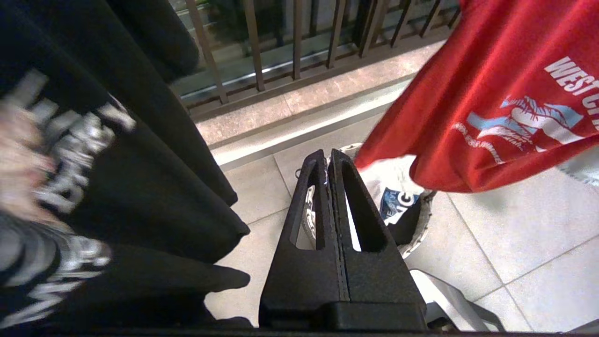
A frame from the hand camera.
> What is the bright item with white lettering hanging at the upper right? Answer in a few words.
a piece of clothing
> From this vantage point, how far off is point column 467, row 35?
Approximately 14.4 inches.
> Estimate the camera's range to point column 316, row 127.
Approximately 47.1 inches.
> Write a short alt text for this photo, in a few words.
Robot gripper among hanging clothes on a tiled floor
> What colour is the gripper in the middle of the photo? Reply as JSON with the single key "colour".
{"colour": "black"}
